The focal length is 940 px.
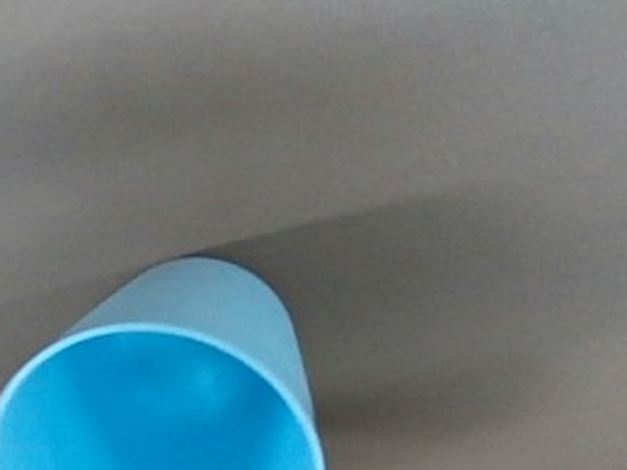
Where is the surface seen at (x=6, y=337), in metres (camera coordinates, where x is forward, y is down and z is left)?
(0.281, 0.031, 0.094)

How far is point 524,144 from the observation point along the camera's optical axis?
262 mm

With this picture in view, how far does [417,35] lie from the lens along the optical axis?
255mm

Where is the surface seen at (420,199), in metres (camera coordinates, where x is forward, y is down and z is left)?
(0.267, -0.009, -0.030)

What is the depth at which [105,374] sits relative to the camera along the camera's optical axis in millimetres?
270

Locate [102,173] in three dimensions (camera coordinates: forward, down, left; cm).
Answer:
(26.7, -1.7, 6.0)

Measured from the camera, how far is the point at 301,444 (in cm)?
23.2

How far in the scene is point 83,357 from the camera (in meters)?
0.264

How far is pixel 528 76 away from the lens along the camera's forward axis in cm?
25.7

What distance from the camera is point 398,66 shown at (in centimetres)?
25.7

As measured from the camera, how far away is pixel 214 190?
0.877 feet

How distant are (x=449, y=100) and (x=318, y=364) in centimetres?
8.6

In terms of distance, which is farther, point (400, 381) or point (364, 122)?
point (400, 381)

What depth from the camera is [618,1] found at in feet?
0.825

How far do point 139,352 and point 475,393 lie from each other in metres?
0.102

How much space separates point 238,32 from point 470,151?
0.233ft

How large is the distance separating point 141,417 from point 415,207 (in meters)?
0.101

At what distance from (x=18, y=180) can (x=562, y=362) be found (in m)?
0.168

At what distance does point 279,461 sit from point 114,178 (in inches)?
3.63
